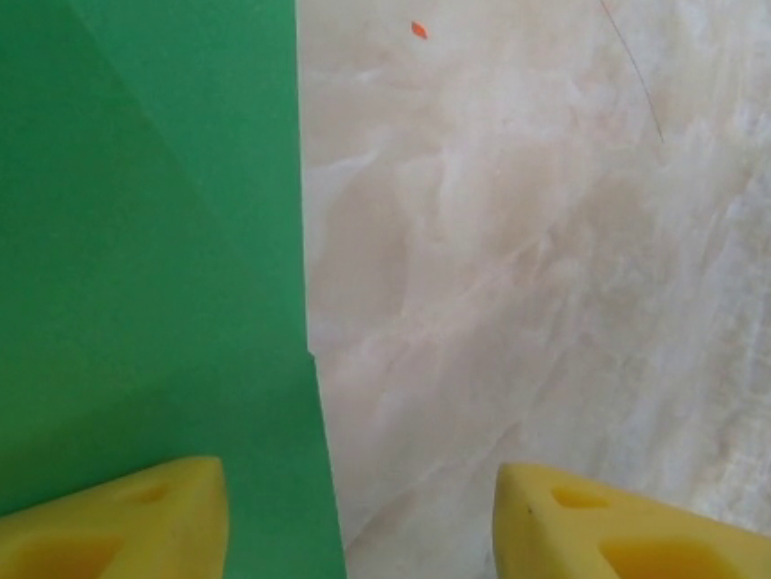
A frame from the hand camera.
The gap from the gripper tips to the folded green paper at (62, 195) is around 54 mm.
